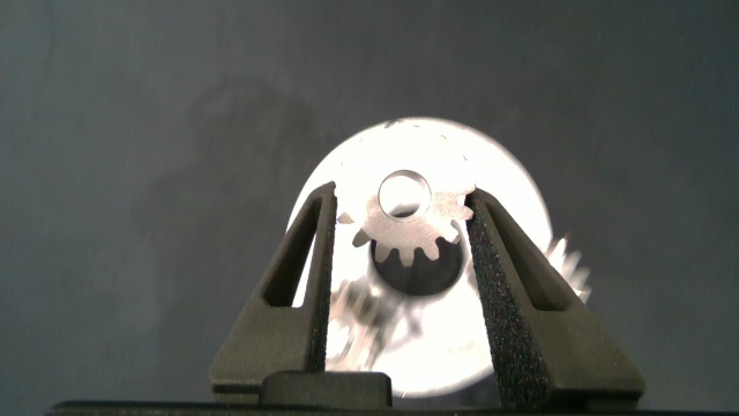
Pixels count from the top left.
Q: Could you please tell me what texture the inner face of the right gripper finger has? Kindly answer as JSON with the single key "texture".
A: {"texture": "rough and grainy"}
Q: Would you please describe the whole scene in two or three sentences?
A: A dark gripper holds a silvery toothed metal part with a round hole through it. Behind it, out of focus, is a bright white disc with a dark opening, resting on a dark surface. Blurry, shiny toothed shapes can also be seen near the disc.
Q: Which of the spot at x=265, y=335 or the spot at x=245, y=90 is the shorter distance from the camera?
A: spot at x=265, y=335
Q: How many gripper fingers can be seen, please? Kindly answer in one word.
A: Two
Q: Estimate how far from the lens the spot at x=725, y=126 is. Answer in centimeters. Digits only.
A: 20.5
